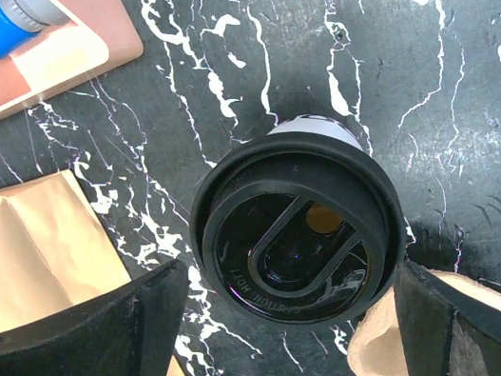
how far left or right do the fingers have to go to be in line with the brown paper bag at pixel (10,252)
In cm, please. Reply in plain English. Compared with the fingertips, the brown paper bag at pixel (10,252) sits off to the side by 15.7 cm to the left.
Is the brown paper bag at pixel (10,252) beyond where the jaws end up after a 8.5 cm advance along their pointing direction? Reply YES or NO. NO
